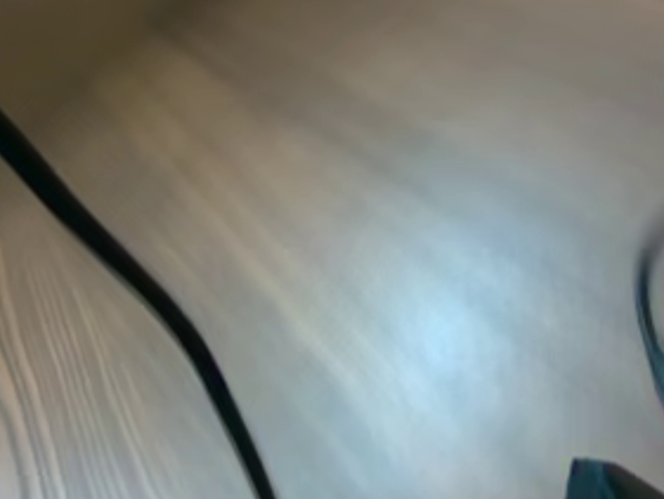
point (608,417) depth estimate (centimetres): 43
depth to point (625,497) (centimetres): 9
range to point (43,320) (centimetres): 67
camera distance point (164,263) minus point (632,452) (centimetres): 23
